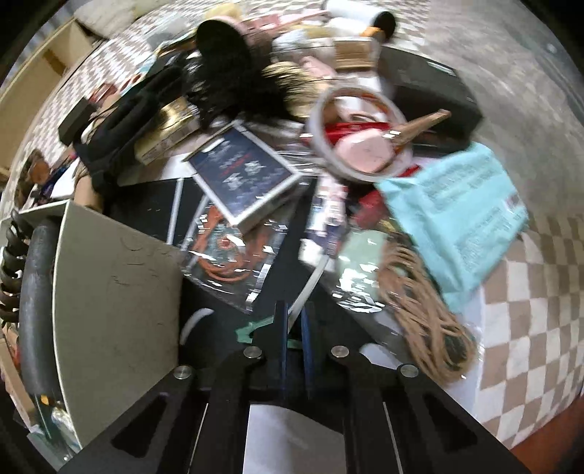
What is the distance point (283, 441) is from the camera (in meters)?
0.124

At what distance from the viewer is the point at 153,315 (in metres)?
0.125

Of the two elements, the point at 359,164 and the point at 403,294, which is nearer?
the point at 403,294

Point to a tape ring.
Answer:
(358, 135)

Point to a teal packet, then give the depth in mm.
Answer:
(456,215), 126 mm

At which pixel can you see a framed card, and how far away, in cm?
[245,171], 15.3 cm

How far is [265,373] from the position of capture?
0.068 meters

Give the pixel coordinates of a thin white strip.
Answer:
[310,288]

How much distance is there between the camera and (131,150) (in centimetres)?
15.9

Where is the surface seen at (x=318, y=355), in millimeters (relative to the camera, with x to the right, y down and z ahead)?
(9, 39, 77)

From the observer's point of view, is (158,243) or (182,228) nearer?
(158,243)

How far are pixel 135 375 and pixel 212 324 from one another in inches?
2.81

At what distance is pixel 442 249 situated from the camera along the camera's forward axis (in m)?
0.126

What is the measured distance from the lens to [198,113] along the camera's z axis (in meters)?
0.180

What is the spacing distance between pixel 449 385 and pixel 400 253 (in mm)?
113

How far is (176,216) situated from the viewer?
0.177m

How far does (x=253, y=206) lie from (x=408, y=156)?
132 mm

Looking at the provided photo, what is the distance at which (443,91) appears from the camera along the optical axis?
13.2cm

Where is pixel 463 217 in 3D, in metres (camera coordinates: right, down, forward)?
(0.119, -0.023, 0.125)

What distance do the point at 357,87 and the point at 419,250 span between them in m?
0.139

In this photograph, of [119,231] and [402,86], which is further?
[402,86]
